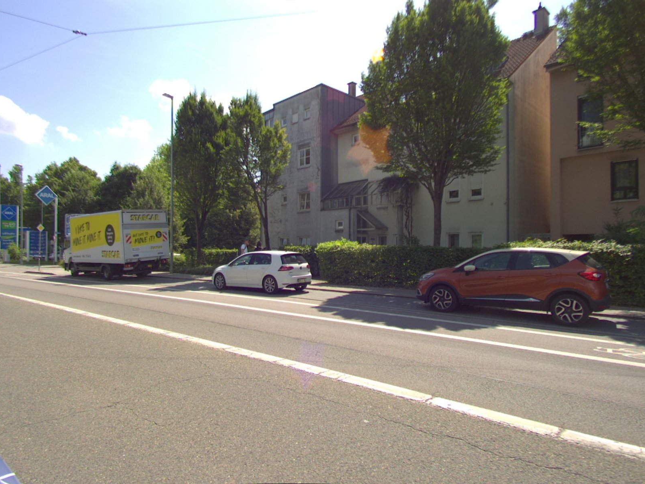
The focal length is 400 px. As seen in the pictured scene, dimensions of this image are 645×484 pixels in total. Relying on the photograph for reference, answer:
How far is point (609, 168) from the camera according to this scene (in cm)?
1630

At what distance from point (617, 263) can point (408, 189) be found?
1097 centimetres

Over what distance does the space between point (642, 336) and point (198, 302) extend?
1018cm

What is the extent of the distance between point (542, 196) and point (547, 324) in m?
14.3

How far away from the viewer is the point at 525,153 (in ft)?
63.9

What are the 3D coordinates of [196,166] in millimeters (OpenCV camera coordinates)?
(-7111, -4135, 22212)

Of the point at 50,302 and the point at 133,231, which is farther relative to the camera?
the point at 133,231

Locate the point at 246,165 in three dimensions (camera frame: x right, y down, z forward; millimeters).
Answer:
(-3825, -3683, 19834)

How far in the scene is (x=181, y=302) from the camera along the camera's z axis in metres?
11.5

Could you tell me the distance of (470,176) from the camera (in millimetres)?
19876

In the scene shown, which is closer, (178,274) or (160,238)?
(160,238)

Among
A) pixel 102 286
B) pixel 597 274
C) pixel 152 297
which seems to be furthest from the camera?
pixel 102 286

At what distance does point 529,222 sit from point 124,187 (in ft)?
140

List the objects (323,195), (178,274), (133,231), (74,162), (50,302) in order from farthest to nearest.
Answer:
(74,162) → (323,195) → (178,274) → (133,231) → (50,302)

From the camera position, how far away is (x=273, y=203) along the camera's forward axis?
27.7 meters

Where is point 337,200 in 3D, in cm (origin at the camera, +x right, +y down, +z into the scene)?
(85, -240, 2388)

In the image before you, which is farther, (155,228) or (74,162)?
(74,162)

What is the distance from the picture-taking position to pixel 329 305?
36.9ft

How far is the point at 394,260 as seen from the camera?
14883 millimetres

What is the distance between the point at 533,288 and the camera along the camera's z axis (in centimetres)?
900

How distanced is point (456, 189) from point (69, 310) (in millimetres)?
17335

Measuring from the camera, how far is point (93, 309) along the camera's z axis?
9511mm

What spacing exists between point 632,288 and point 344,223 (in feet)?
46.6
